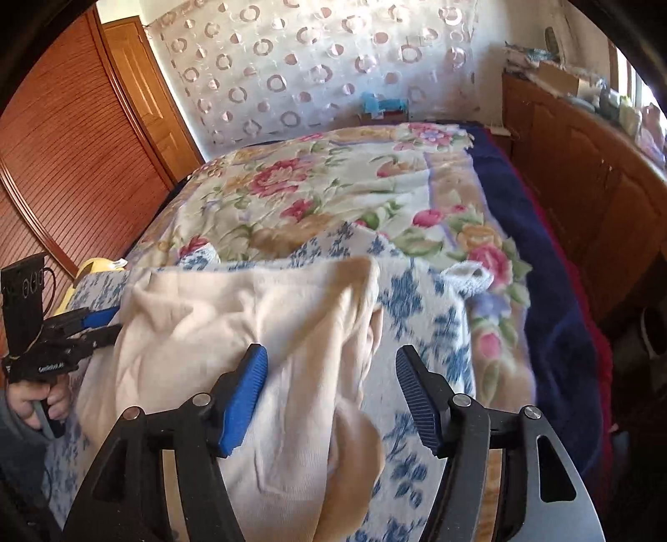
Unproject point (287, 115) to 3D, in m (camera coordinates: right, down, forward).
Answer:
(-0.315, -1.237, 1.593)

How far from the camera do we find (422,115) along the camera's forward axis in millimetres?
1418

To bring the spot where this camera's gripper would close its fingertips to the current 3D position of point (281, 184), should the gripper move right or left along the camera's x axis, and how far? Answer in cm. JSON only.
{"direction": "left", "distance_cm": 19.4}

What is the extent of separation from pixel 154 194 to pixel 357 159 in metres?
0.97

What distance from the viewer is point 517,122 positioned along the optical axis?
3.456 feet

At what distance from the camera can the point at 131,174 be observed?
85.3 centimetres

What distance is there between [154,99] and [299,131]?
1181 mm

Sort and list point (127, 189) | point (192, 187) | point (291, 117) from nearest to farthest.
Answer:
point (127, 189) < point (192, 187) < point (291, 117)

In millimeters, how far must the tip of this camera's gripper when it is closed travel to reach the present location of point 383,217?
633

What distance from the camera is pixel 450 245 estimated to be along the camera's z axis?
59.4 centimetres

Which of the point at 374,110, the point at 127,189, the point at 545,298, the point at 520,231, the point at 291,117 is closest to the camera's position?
the point at 545,298

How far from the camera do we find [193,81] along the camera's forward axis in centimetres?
131.6

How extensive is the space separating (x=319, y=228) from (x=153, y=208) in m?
0.90

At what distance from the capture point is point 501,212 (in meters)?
0.62

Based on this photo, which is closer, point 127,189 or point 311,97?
point 127,189

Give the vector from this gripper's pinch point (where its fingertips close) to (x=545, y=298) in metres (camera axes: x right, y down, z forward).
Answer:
(0.486, -0.007, 0.313)

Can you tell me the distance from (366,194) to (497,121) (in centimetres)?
145.4

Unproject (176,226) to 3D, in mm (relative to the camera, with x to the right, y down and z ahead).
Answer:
(-626, -240, 910)

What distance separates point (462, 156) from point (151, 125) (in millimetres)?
1939

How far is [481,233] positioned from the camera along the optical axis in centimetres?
59.2

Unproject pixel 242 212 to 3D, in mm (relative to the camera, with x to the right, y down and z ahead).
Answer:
(-320, -269, 893)

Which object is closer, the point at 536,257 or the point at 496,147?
the point at 536,257

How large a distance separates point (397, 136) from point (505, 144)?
0.97 m

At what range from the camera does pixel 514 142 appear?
1.19 metres

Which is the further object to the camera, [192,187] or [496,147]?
[192,187]

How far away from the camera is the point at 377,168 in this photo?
0.88 meters
